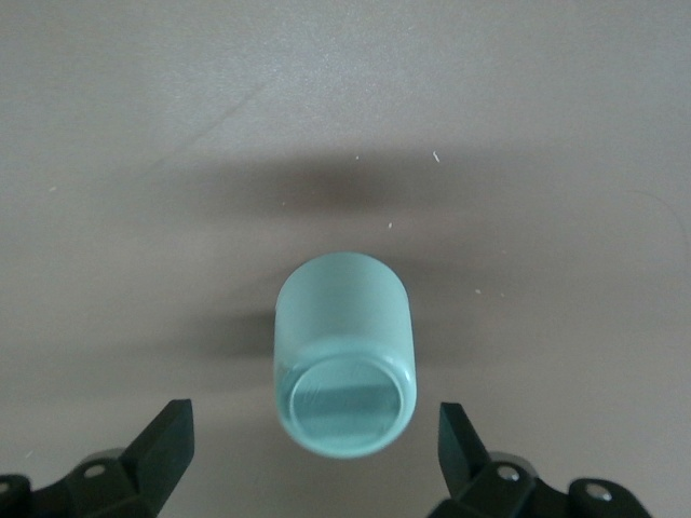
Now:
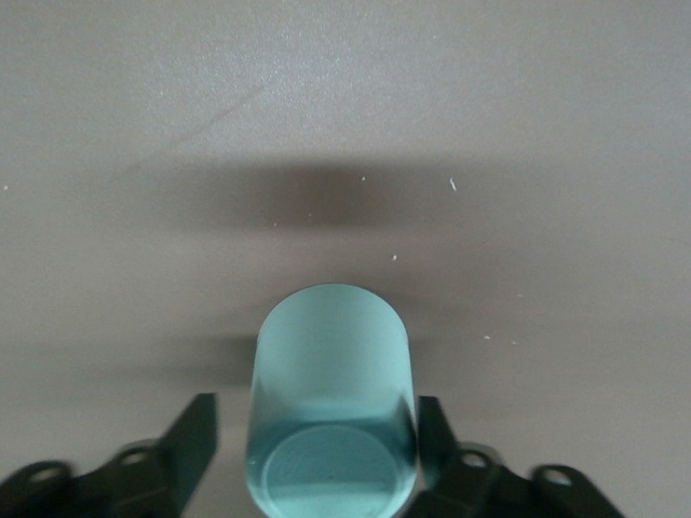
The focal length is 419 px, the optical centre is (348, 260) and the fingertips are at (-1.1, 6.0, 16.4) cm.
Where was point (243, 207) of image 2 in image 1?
[254, 191]
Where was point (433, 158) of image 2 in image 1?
[417, 134]
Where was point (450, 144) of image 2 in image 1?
[431, 121]
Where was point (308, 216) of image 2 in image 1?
[312, 194]
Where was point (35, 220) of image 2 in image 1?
[76, 216]
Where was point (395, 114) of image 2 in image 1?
[381, 99]
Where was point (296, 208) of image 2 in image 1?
[301, 189]
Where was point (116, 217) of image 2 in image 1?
[145, 207]
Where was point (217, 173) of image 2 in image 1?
[230, 162]
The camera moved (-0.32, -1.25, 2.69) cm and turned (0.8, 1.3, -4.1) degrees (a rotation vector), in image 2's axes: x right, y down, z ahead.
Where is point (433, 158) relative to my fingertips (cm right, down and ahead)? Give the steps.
Match in image 1: (417, 134)
Lens distortion: small
Corrected for the turn = (417, 134) rotated by (-0.8, -1.3, 4.1) degrees = (416, 146)
Disparity in x = 416 - 433 = -17 px
Pixels from centre = 416 - 348 = 68 px
Depth = (focal length * move right - pixels from centre * move ahead) / disparity = (419 * (-0.32) - 68 * 2.69) / (-17) = (-134.08 - 182.92) / (-17) = -317 / (-17) = 18.6 cm
Right of the camera = (x - centre x) * depth / focal length = (433 - 348) * 18.6 / 419 = 3.8 cm
Down from the camera = (y - centre y) * depth / focal length = (158 - 260) * 18.6 / 419 = -4.5 cm
From the fingertips = (right, down, depth) - fingertips = (3.8, -4.5, 18.6) - (-1.1, 6.0, 16.4) = (4.9, -10.5, 2.2) cm
Would the fingertips close on that exact spot? no
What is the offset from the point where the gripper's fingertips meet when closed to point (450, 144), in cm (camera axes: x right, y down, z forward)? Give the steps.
Match in image 1: (431, 121)
Lens distortion: small
Corrected for the turn = (431, 121) rotated by (-0.8, -1.3, 4.1) degrees = (430, 134)
Disparity in x = 430 - 450 = -20 px
Pixels from centre = 430 - 348 = 82 px
Depth = (focal length * move right - pixels from centre * move ahead) / disparity = (419 * (-0.32) - 82 * 2.69) / (-20) = (-134.08 - 220.58) / (-20) = -354.66 / (-20) = 17.7 cm
Right of the camera = (x - centre x) * depth / focal length = (450 - 348) * 17.7 / 419 = 4.3 cm
Down from the camera = (y - centre y) * depth / focal length = (144 - 260) * 17.7 / 419 = -4.9 cm
From the fingertips = (right, down, depth) - fingertips = (4.3, -4.9, 17.7) - (-1.1, 6.0, 16.4) = (5.4, -10.9, 1.3) cm
Would the fingertips close on that exact spot? no
